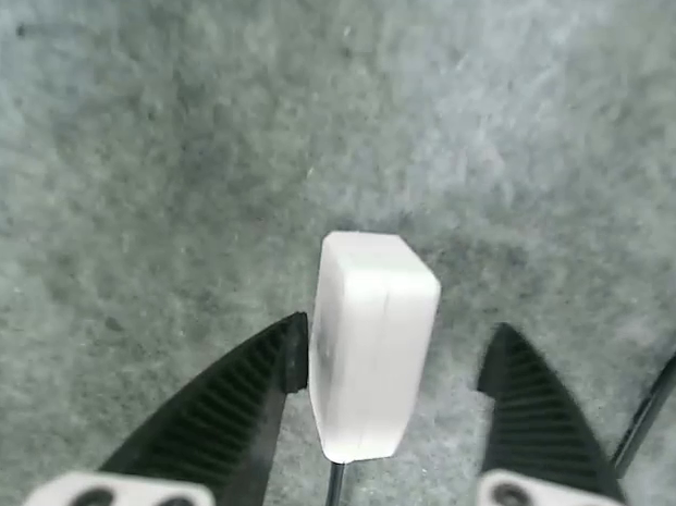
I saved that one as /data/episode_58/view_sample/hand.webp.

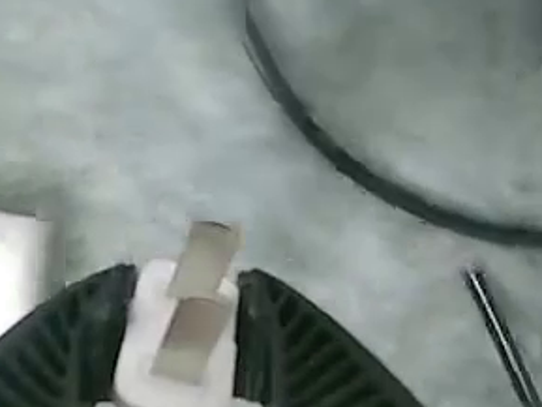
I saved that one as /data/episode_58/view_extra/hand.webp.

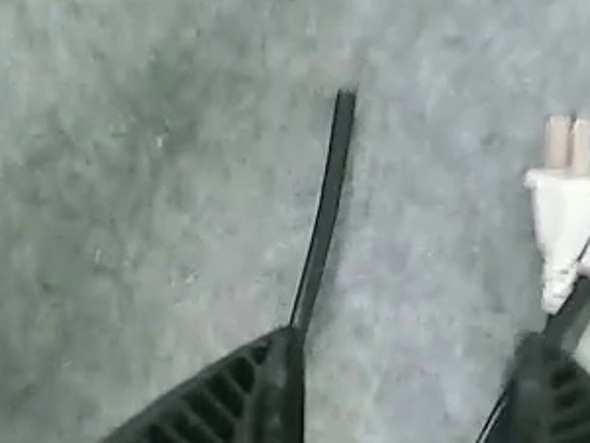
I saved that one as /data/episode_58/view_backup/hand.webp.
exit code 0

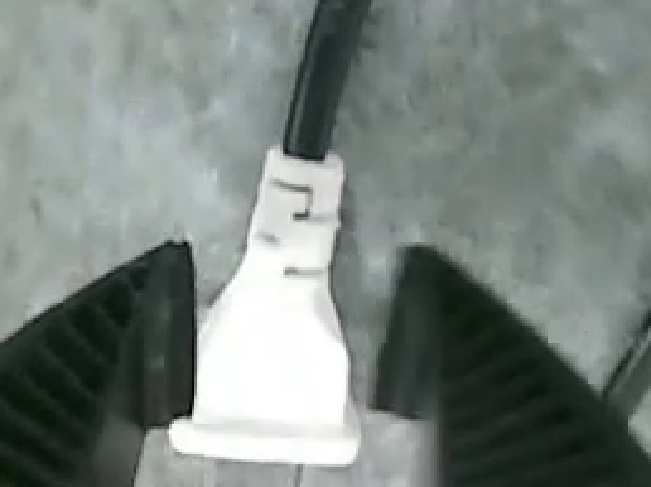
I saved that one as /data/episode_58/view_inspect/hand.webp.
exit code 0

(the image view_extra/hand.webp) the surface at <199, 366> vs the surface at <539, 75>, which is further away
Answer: The surface at <539, 75>.
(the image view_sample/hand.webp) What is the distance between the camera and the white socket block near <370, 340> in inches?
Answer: ~4.3 inches.
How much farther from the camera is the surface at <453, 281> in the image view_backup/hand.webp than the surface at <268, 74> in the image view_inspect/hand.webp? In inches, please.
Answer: 4.7 inches.
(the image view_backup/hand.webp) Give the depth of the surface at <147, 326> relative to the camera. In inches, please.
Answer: ~10.2 inches.
